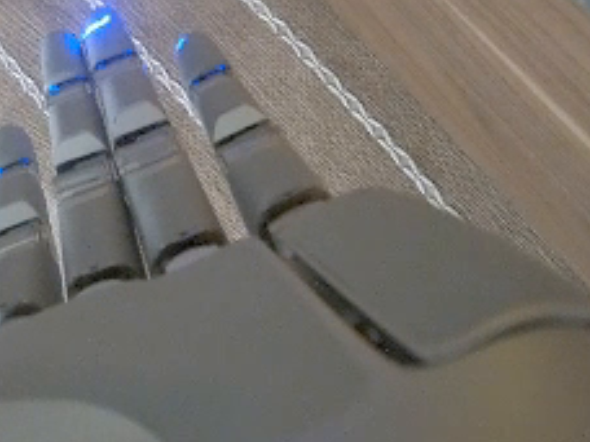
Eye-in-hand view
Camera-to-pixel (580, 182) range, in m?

~0.441 meters

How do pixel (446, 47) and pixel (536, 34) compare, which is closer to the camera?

pixel (536, 34)

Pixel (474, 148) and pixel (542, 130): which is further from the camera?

pixel (474, 148)

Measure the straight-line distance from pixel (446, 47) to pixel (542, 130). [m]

~0.073 meters

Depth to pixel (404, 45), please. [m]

~0.491 meters

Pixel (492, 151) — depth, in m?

~0.508 meters

